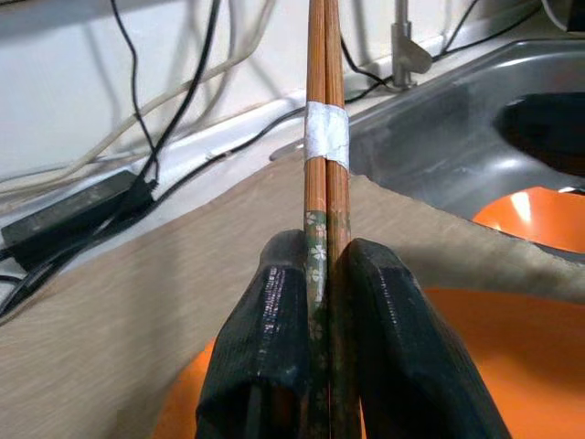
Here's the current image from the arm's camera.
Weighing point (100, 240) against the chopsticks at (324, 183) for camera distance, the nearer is the chopsticks at (324, 183).
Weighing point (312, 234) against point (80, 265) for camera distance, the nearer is point (312, 234).
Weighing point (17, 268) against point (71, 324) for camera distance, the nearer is point (71, 324).
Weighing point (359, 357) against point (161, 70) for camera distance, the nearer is point (359, 357).
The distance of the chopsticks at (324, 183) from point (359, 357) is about 5.2 cm.
